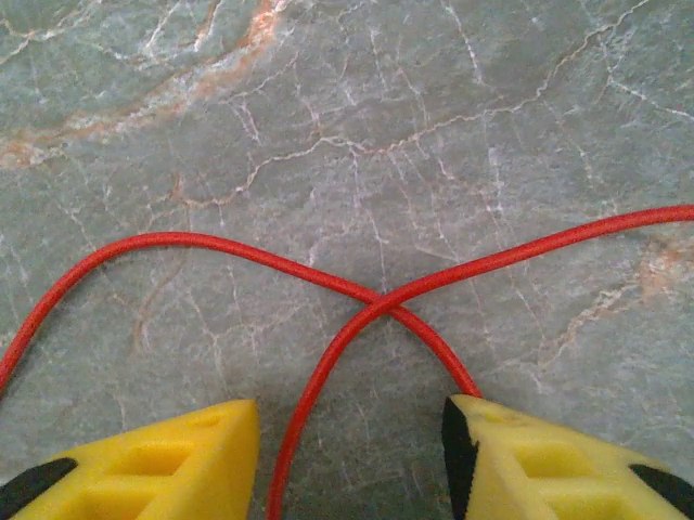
* **the surface at (x=251, y=284) distance from viewpoint:** 10 centimeters
* **the surface at (x=431, y=212) depth from viewpoint:** 10 centimeters
* **the surface at (x=611, y=310) depth value:** 9 centimeters
* **the surface at (x=25, y=450) distance to camera:** 10 centimeters
* **viewer distance to the surface at (x=185, y=283):** 10 centimeters
* **distance between the surface at (x=185, y=283) and the surface at (x=611, y=310):** 10 centimeters
